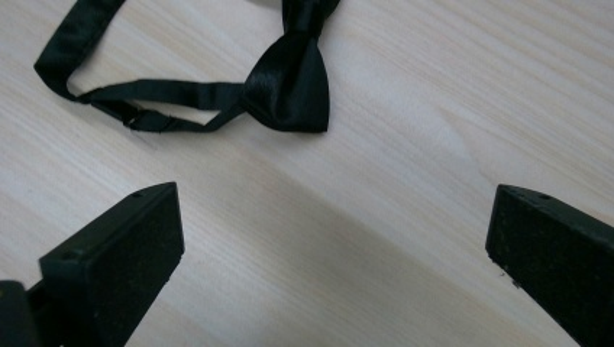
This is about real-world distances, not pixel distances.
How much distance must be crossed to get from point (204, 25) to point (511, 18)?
0.522 ft

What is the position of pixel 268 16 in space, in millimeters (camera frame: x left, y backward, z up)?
(19, -161, 80)

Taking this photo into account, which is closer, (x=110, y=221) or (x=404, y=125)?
(x=110, y=221)

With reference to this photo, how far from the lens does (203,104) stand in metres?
0.15

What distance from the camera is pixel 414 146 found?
156mm

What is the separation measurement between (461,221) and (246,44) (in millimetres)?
138

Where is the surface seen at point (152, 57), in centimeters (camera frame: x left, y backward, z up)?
(7.8, -15.8, 5.9)

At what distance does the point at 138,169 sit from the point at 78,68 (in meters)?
0.06

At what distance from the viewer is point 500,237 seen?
8.6 cm

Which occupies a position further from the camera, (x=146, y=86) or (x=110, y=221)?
(x=146, y=86)

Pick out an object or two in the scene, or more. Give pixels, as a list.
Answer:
- bow tie (290, 80)

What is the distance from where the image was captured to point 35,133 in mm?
154

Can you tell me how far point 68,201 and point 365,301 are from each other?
150mm

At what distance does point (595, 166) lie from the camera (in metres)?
0.15

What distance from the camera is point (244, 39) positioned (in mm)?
159

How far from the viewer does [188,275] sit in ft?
0.48

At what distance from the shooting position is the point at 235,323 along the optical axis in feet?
0.48

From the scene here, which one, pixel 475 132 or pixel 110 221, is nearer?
pixel 110 221
